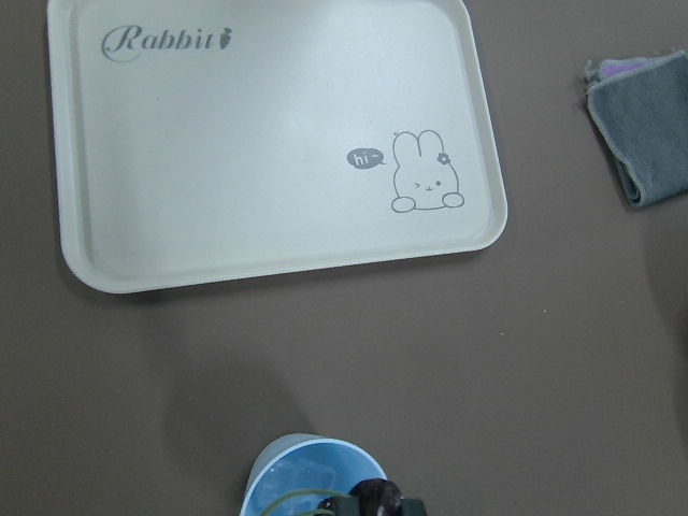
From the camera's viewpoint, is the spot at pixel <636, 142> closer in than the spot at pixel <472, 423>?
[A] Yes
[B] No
B

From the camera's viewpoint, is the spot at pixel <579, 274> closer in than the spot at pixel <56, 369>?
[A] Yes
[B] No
B

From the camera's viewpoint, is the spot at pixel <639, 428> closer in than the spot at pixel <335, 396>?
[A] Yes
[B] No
B

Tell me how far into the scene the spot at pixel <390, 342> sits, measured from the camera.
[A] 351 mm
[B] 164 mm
A

